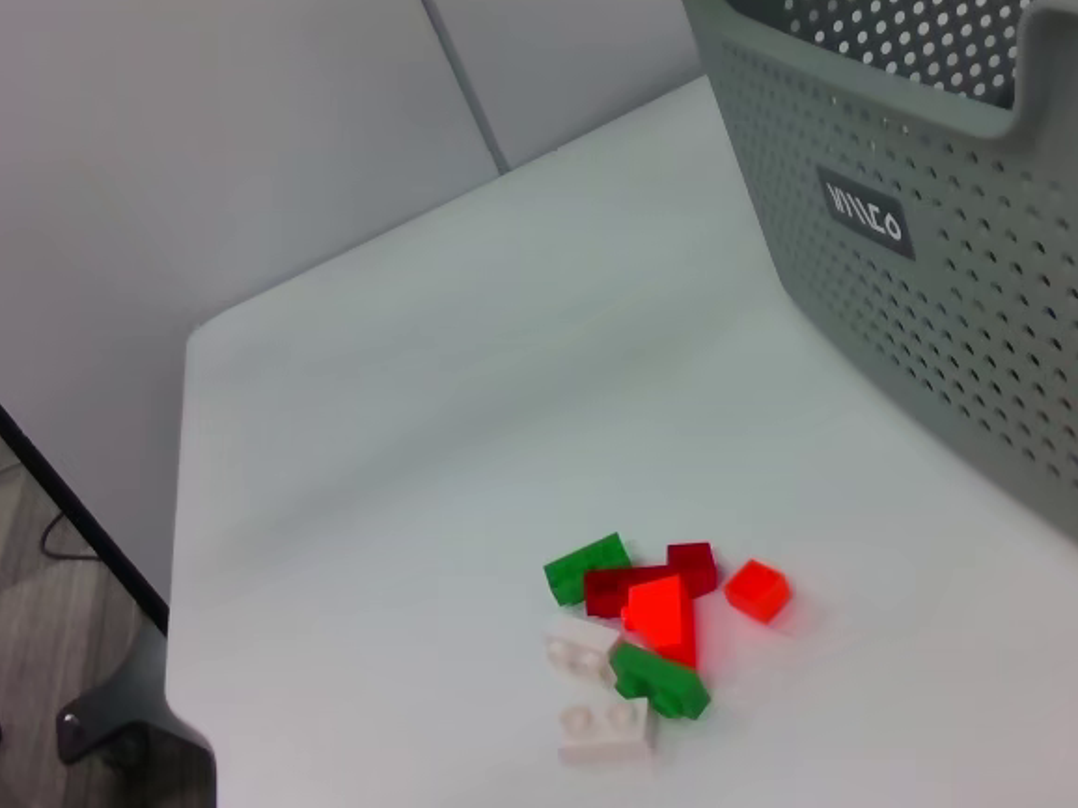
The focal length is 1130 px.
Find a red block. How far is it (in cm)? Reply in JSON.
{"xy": [758, 588], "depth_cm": 38.3}
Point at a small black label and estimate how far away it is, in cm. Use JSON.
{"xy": [875, 215], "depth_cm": 36.0}
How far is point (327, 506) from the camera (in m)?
0.547
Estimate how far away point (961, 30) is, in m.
0.524
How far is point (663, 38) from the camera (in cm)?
79.5
